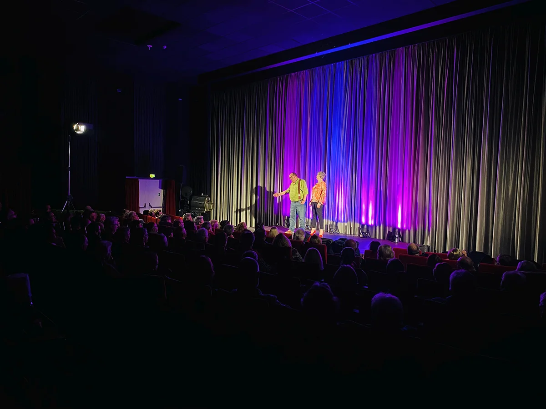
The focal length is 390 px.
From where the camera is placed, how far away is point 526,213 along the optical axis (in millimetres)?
7629

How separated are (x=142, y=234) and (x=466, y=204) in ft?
21.8

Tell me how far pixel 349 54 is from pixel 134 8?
5.56 meters

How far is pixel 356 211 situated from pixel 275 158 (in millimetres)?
3517

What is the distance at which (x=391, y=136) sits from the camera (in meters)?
10.1

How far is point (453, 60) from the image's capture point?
28.9 feet

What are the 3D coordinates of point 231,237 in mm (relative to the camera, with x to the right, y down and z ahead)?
(-702, 556, 6621)

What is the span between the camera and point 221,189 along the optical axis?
15.0 meters

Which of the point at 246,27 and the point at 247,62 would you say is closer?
the point at 246,27

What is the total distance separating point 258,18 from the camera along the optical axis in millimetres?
8891

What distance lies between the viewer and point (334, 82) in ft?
37.5

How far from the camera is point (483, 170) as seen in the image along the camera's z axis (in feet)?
27.0

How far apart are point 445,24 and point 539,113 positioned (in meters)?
2.84

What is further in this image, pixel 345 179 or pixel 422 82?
pixel 345 179

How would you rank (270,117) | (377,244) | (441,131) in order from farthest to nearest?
1. (270,117)
2. (441,131)
3. (377,244)

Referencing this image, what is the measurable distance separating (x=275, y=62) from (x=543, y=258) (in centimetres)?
849

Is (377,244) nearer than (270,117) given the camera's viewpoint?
Yes

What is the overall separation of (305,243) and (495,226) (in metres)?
4.42

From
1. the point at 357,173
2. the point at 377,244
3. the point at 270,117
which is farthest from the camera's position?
the point at 270,117

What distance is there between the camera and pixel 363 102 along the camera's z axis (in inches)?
426

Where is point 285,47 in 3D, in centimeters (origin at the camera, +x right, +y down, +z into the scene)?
(36, -442, 1103)

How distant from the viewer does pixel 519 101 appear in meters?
7.75

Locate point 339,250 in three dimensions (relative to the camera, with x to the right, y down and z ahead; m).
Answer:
(1.11, 0.76, 6.52)
